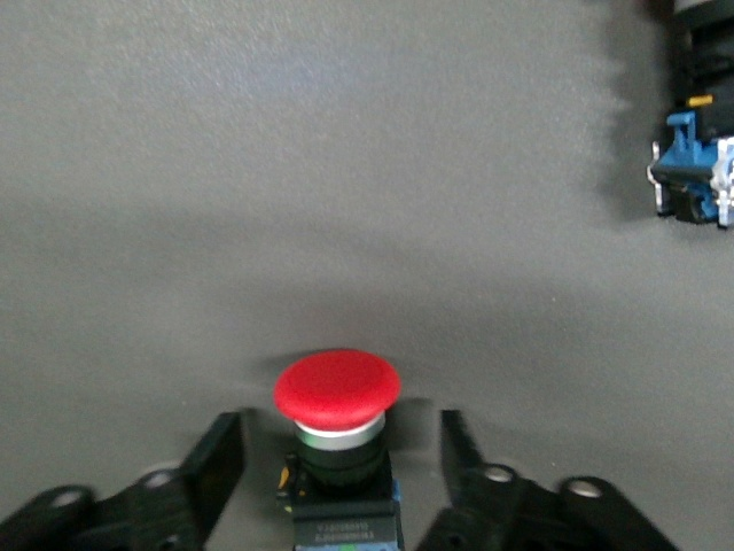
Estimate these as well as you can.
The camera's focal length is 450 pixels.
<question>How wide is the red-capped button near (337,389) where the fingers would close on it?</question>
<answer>0.037 m</answer>
